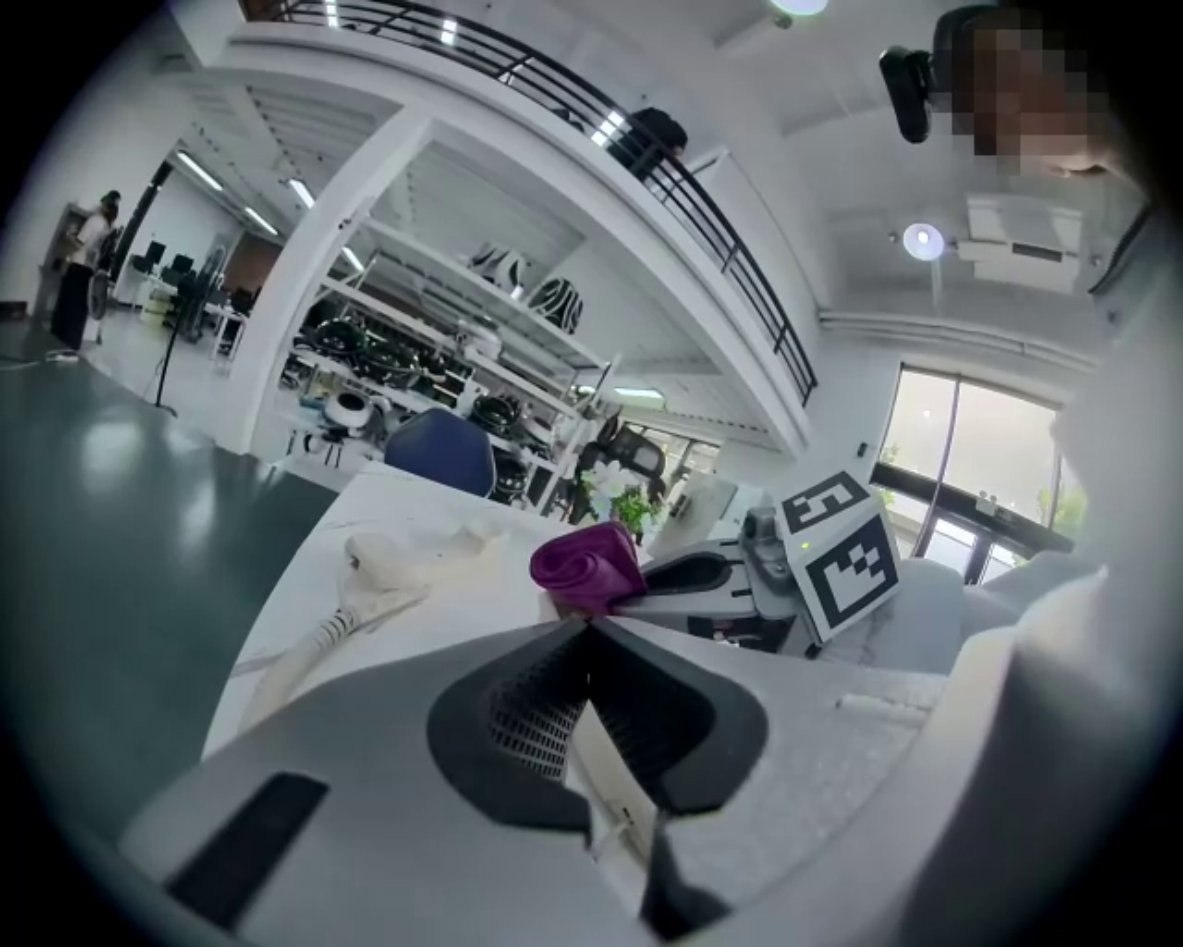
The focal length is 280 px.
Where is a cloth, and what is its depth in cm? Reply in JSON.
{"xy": [588, 568], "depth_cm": 18.8}
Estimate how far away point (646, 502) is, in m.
0.513
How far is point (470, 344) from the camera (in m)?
1.521
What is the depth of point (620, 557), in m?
0.200
